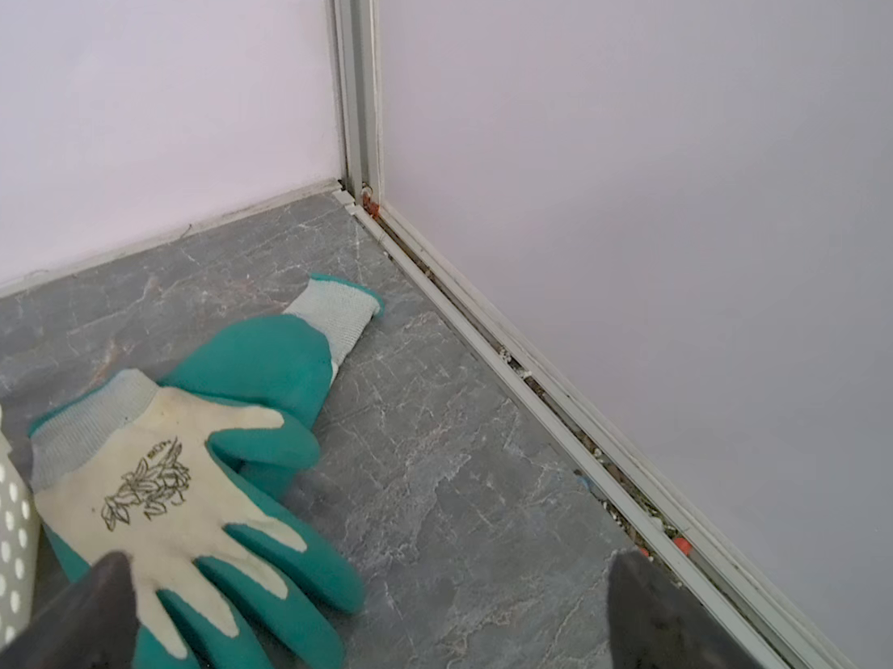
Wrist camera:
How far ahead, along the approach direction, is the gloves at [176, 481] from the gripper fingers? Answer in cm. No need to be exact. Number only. 14
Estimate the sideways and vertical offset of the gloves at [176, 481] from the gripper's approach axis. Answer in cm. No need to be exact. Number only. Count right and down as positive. -10, 12
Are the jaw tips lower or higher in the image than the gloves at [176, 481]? lower
